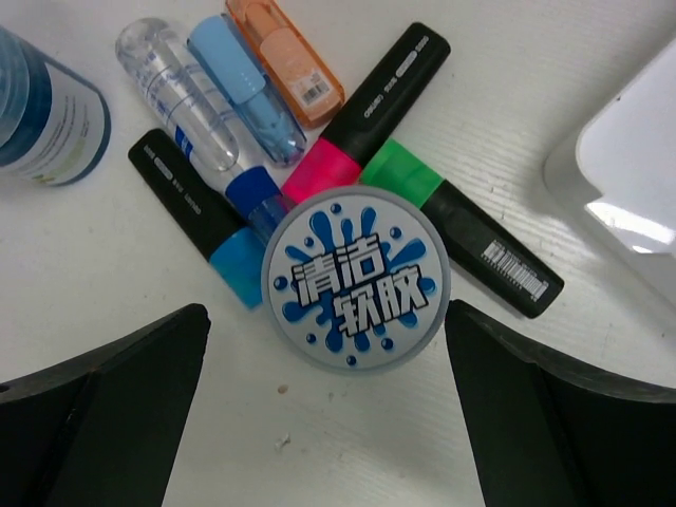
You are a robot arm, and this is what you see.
> If the pink highlighter at (360,129)'s image x-coordinate (increasing rightward) were mistakenly reported using the blue highlighter at (217,44)'s, would the value be too large or too small?
too small
> If a tool must reach the blue highlighter at (217,44) from the side facing the pink highlighter at (360,129), is that right or left, from the camera's view?
right
